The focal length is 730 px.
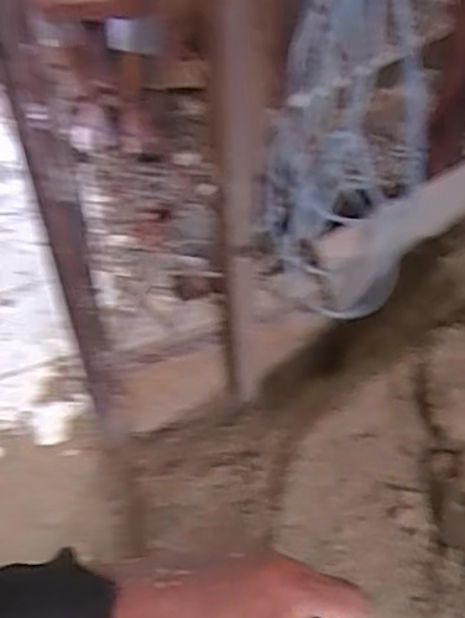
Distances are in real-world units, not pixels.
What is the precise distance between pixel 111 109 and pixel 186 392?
135.0cm

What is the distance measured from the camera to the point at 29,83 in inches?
39.02

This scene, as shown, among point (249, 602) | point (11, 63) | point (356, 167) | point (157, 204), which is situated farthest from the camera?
point (157, 204)

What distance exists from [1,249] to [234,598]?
6.618ft

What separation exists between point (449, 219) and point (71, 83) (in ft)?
4.87

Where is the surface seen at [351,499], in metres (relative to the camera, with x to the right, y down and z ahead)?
(0.207, 0.332, 1.240)

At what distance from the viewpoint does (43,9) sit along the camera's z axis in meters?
2.33

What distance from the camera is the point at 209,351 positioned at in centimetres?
144.6

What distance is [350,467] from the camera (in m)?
1.25

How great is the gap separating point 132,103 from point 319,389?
55.63 inches

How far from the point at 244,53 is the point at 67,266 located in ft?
1.65

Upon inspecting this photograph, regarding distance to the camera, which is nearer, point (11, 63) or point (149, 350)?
point (11, 63)

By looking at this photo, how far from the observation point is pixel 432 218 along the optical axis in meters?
1.45

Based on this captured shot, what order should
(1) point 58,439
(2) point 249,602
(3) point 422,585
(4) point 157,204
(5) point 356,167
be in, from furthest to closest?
1. (4) point 157,204
2. (1) point 58,439
3. (5) point 356,167
4. (3) point 422,585
5. (2) point 249,602

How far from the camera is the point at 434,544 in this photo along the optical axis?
1179 millimetres

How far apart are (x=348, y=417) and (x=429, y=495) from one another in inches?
7.62

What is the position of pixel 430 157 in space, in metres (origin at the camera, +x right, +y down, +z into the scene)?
(0.379, -0.288, 1.378)

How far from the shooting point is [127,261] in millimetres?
2195

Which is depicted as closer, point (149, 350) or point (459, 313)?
point (459, 313)

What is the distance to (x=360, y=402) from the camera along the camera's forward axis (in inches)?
49.75

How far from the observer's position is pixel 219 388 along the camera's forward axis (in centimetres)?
151.8

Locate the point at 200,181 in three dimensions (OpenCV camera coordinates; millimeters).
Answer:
(-87, -374, 2217)

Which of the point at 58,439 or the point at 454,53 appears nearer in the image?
the point at 454,53
